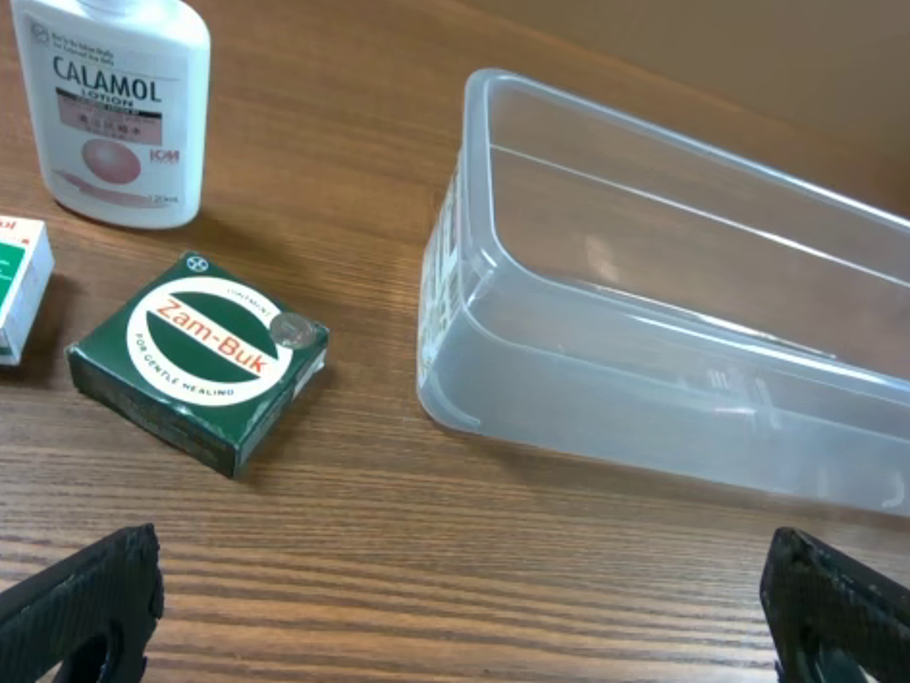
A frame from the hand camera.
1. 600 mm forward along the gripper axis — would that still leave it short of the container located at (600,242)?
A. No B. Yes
A. No
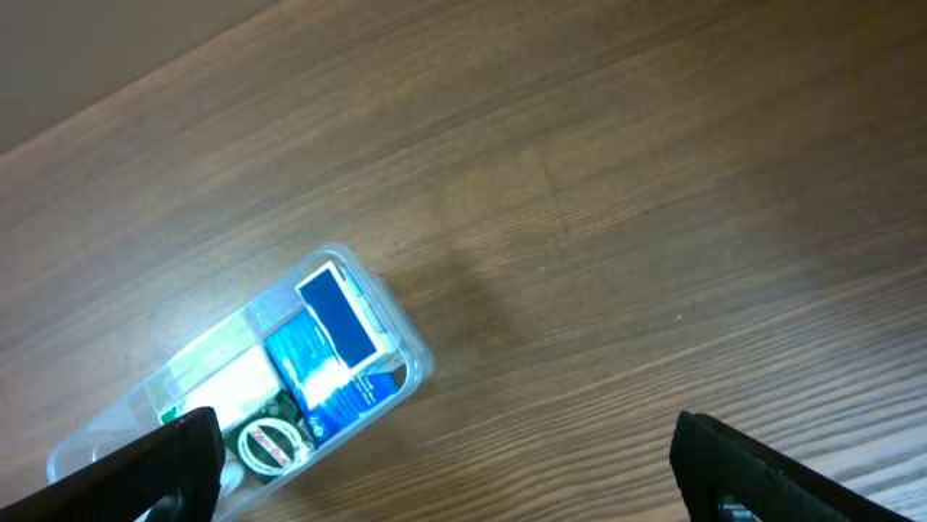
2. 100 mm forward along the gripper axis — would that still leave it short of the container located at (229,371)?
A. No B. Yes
B. Yes
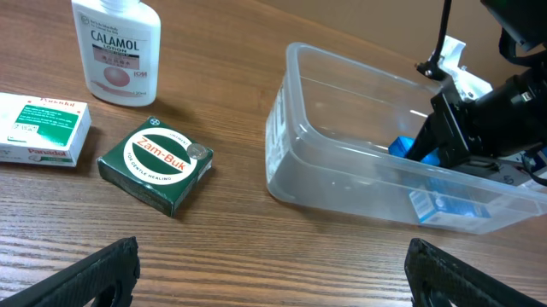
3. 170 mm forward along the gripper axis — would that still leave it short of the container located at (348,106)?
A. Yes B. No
A. Yes
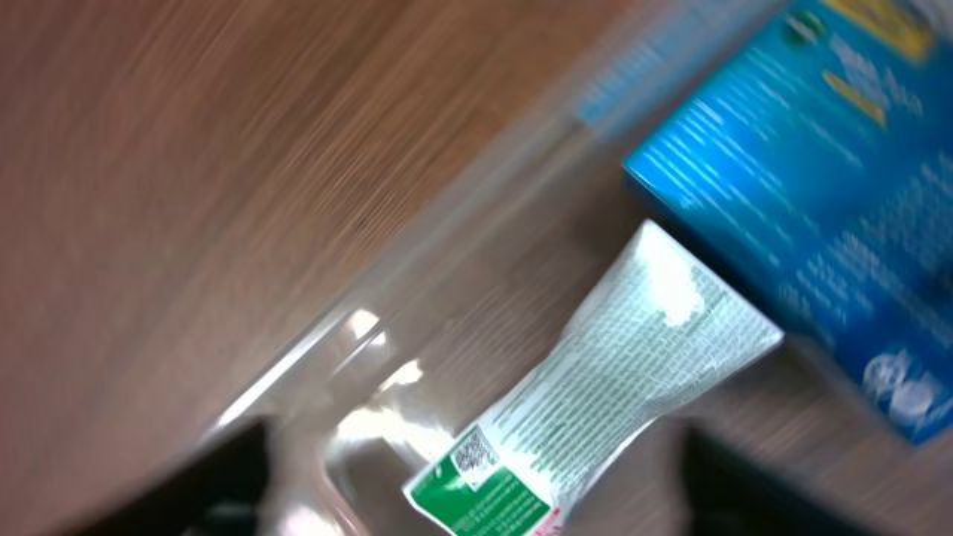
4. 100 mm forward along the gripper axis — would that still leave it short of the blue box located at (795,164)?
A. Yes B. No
B. No
